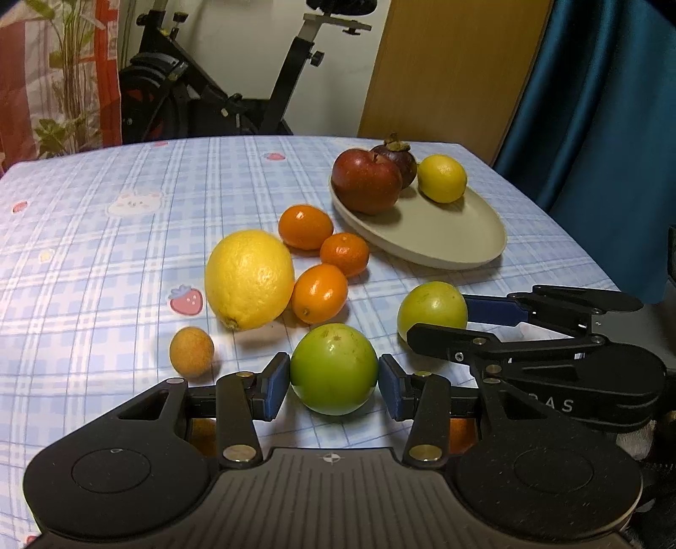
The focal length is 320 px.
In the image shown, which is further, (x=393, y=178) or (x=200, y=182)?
(x=200, y=182)

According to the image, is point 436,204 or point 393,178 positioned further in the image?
point 436,204

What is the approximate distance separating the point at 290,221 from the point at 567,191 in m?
0.538

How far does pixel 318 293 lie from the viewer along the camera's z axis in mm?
193

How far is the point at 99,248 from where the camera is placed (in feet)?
0.715

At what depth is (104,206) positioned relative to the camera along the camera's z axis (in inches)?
10.12

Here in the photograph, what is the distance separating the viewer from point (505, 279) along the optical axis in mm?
285

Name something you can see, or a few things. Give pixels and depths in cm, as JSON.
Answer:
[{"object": "green fruit", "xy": [334, 368], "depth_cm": 13.7}]

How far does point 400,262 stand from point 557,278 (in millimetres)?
215

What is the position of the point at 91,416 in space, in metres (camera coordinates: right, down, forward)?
(-0.140, 0.076, 0.132)

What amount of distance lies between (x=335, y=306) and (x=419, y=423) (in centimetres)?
12.9

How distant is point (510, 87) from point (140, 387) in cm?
74.5

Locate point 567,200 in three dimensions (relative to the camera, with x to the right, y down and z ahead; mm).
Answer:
(439, -158, 455)

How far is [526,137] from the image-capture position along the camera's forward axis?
533 millimetres

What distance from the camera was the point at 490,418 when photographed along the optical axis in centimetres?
6.8

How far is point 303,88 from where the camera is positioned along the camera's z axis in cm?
108.8

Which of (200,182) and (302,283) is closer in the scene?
(302,283)

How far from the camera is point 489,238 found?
308 millimetres
